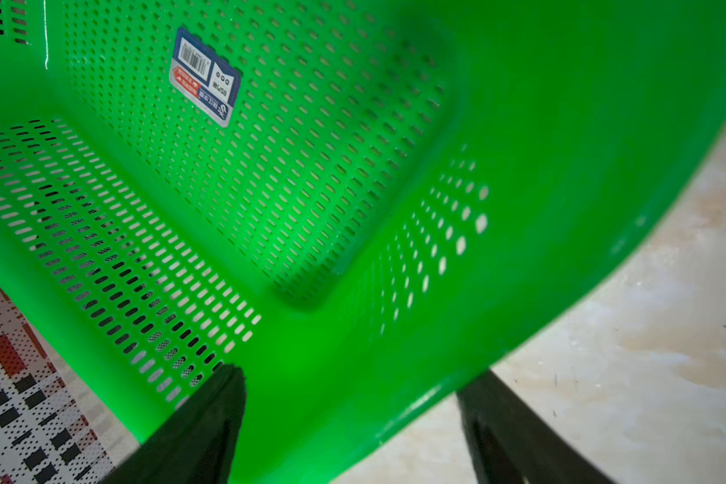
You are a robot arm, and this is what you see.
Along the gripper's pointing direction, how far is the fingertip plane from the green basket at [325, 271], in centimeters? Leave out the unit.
9.6
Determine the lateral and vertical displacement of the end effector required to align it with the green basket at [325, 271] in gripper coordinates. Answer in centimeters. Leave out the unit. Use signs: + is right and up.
[-1.3, -2.6]
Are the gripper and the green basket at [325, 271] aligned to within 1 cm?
No.
